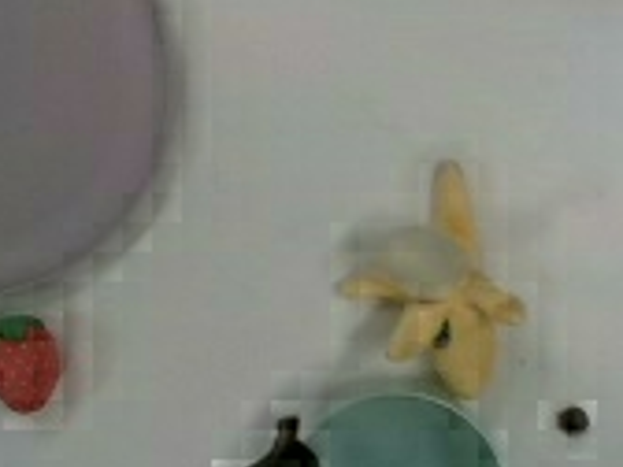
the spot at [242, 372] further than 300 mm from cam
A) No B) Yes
B) Yes
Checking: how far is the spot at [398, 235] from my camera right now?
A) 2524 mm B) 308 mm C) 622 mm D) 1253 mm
C) 622 mm
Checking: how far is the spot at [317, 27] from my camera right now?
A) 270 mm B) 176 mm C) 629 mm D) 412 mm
C) 629 mm
